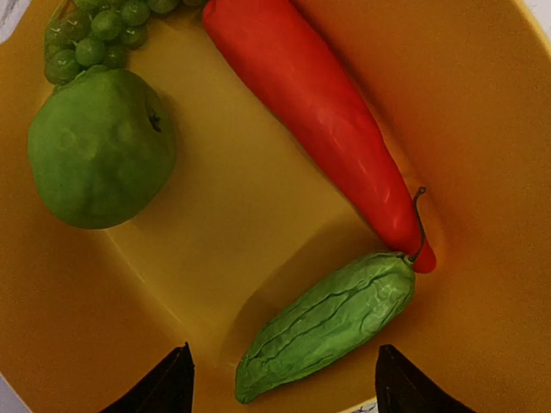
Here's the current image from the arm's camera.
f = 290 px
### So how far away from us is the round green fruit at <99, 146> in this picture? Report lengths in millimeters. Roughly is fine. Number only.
99

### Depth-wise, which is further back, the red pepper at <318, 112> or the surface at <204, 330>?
surface at <204, 330>

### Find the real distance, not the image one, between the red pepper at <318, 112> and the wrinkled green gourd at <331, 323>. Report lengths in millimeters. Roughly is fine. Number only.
91

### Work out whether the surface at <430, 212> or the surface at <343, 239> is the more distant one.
surface at <343, 239>

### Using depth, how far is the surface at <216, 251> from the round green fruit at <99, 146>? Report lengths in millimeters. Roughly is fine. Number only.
93

